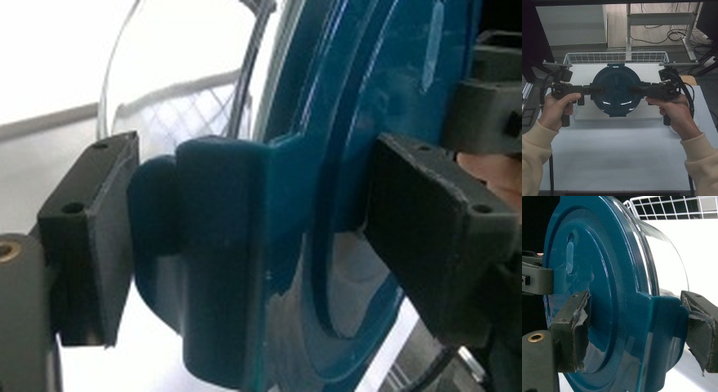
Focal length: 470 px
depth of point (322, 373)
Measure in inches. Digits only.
5.3
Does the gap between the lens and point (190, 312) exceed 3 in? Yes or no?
yes
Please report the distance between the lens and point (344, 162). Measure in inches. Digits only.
4.0
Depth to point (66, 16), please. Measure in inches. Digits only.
19.4
